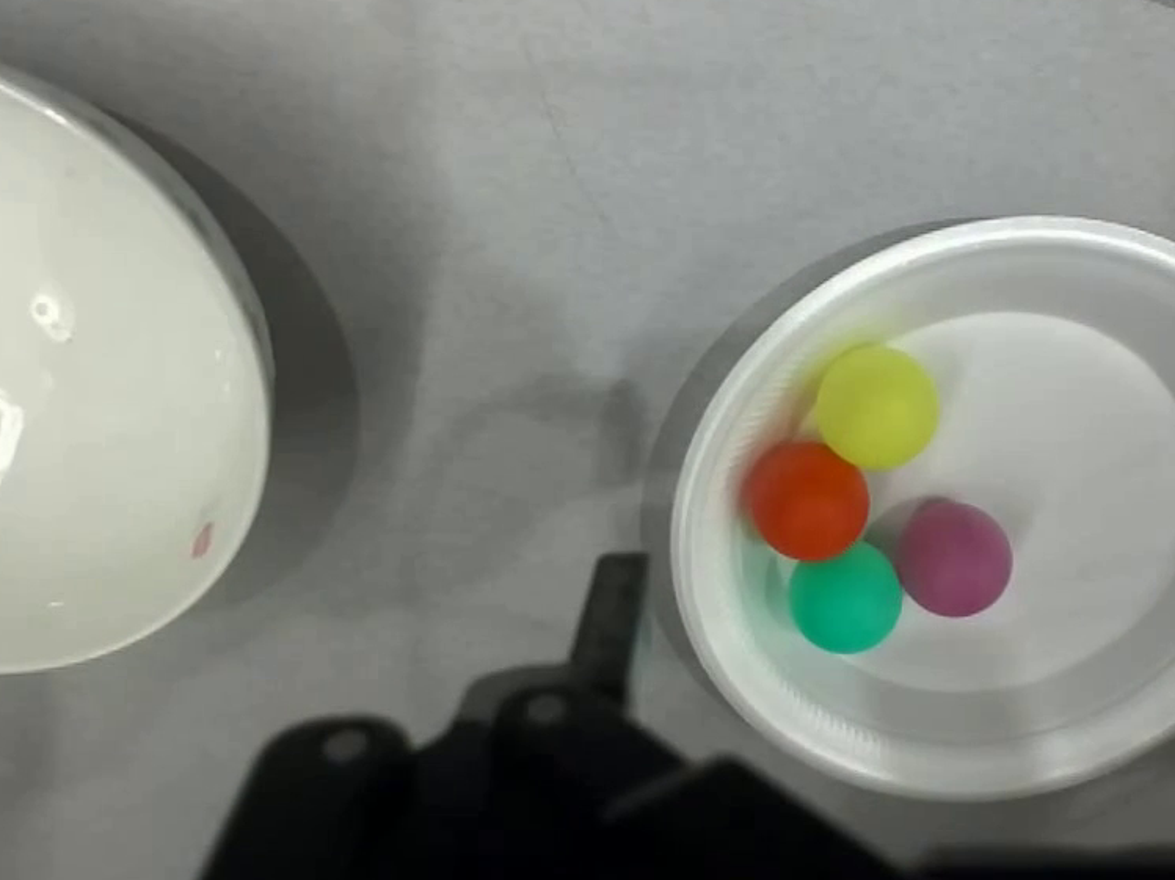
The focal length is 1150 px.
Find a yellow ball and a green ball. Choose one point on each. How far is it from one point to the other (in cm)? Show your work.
Yellow ball: pixel (879, 399), depth ≈ 37.2 cm
Green ball: pixel (844, 595), depth ≈ 38.7 cm
Offset across the image ≈ 6.6 cm
Depth offset = 38.7 − 37.2 = 1.5 cm
Total distance = √(offset across the image² + depth offset²) = √(6.6² + 1.5²) = 6.8 cm
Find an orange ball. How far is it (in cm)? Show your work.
Pixel: (802, 485)
Edges: (755, 464), (857, 538)
Size in pixels = √((857 − 755)² + (538 − 464)²) = 126 px
Physical size ≈ 4.1 cm
Depth = focal length × physical size ÷ size in pixels = 1150 × 4.1 ÷ 126 = 37.4 cm
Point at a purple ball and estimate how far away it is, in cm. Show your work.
Pixel: (956, 560)
Edges: (901, 533), (1006, 586)
Size in pixels = √((1006 − 901)² + (586 − 533)²) = 118 px
Physical size ≈ 3.9 cm
Depth = focal length × physical size ÷ size in pixels = 1150 × 3.9 ÷ 118 = 38.0 cm
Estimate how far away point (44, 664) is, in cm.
32.9
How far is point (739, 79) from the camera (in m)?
0.35
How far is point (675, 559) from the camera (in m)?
0.39
